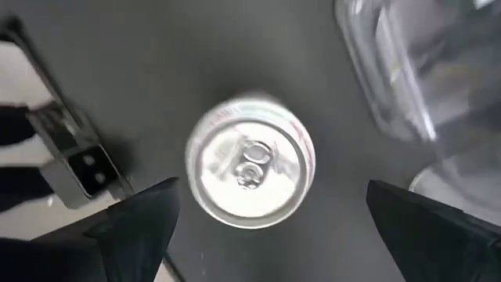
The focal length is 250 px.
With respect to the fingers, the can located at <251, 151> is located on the left.
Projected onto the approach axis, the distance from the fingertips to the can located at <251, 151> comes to 2 centimetres.
